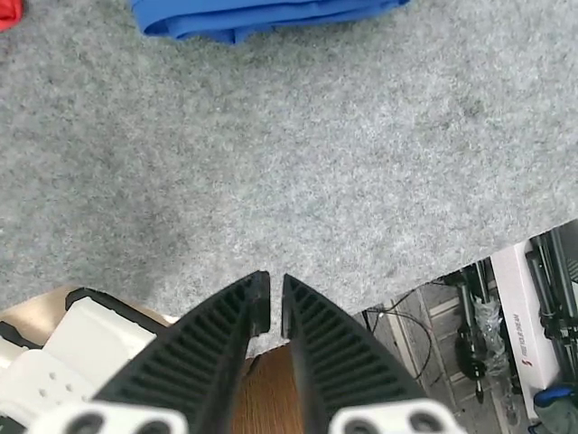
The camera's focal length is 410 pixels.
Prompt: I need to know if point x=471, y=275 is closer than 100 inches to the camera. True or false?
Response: true

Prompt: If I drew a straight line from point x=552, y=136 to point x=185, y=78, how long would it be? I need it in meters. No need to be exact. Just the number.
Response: 0.23

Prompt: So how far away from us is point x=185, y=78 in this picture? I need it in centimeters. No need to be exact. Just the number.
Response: 22

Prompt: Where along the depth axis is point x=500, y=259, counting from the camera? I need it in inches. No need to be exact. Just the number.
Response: 39

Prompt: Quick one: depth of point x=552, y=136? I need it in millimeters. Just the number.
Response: 267

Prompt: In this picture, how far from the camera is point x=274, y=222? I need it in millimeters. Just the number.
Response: 250

